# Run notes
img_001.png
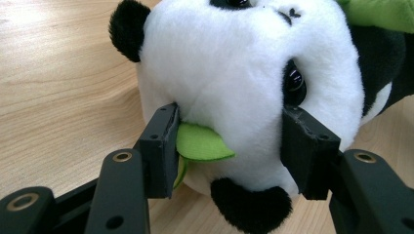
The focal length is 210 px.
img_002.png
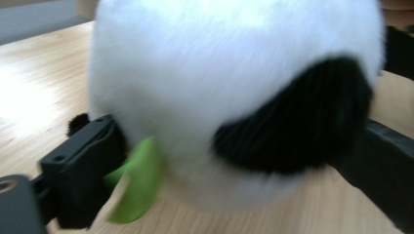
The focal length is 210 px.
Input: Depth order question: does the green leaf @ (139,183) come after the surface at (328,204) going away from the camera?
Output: No.
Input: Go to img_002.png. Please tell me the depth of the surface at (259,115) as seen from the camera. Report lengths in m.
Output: 0.065 metres.
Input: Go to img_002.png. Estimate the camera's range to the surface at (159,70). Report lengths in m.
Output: 0.068 metres.
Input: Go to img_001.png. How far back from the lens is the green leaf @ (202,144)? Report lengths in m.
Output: 0.085 metres.
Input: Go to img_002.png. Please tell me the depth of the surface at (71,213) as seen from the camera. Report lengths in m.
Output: 0.064 metres.
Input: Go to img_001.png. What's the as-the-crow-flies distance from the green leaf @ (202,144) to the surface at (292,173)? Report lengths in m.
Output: 0.036 metres.
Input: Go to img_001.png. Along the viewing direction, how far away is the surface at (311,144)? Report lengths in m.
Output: 0.067 metres.
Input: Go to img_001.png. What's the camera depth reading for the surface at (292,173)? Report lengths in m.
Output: 0.079 metres.
